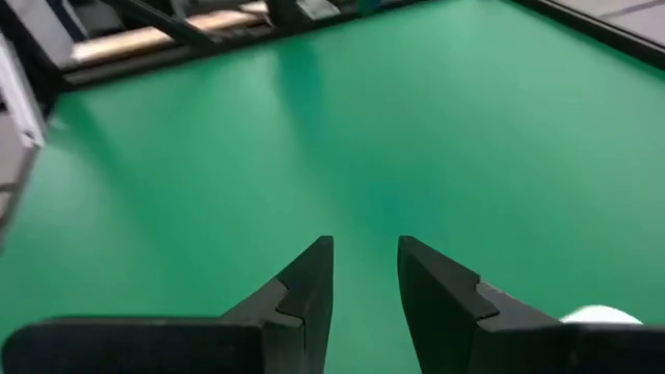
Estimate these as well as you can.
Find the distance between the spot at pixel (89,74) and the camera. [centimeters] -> 48.7 cm
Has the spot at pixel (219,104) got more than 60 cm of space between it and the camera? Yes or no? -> No
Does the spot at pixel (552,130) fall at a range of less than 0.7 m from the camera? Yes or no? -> Yes
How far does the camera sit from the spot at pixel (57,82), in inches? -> 18.6 in
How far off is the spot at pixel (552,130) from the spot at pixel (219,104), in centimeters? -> 38.2 cm
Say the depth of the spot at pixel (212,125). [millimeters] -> 400 mm
